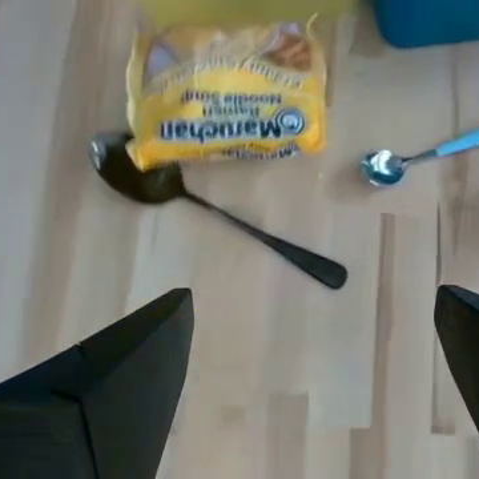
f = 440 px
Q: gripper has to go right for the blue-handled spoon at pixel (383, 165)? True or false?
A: True.
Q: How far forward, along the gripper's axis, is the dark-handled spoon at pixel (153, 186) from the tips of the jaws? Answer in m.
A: 0.208 meters.
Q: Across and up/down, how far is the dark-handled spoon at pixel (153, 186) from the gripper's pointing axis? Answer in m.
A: 0.104 meters to the left; 0.021 meters down.
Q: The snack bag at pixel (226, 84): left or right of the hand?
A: Left.
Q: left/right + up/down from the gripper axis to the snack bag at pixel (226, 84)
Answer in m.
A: 0.049 meters to the left; 0.049 meters up.
